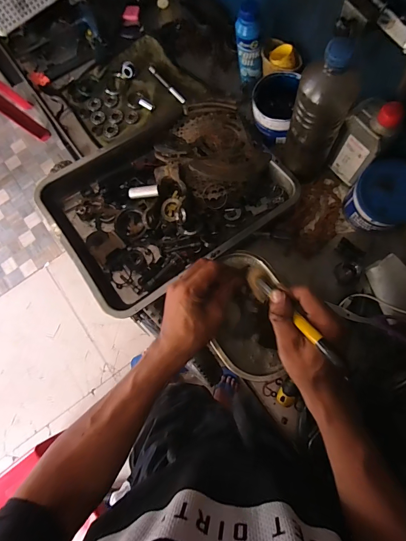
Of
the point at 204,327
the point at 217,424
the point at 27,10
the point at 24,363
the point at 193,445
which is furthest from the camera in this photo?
the point at 24,363

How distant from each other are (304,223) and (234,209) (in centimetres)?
13.4

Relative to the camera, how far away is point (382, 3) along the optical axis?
37.4cm

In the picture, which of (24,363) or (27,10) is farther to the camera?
(24,363)

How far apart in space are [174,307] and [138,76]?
0.545m

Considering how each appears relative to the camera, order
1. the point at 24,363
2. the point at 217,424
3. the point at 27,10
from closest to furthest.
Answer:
the point at 217,424, the point at 27,10, the point at 24,363

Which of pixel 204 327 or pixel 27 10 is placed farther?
pixel 27 10

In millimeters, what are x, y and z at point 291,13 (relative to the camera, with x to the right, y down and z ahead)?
(152, -434, 540)

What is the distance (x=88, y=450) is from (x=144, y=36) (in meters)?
0.768

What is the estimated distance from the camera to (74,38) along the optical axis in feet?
2.367

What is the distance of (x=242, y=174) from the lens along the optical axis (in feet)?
1.878

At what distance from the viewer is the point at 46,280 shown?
1.554m

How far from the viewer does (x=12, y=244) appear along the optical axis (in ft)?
5.276

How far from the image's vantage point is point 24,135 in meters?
1.696

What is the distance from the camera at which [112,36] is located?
2.328 ft

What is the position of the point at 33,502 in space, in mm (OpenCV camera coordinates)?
(-167, 231, 340)

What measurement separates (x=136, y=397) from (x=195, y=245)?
0.263m

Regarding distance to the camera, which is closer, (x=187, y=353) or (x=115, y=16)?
(x=187, y=353)

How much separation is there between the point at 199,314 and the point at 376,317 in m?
0.320

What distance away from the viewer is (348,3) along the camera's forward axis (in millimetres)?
387

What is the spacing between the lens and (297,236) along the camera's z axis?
0.589m

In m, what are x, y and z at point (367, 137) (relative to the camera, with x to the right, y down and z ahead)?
(0.244, -0.197, 0.465)

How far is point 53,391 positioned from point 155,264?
3.801ft
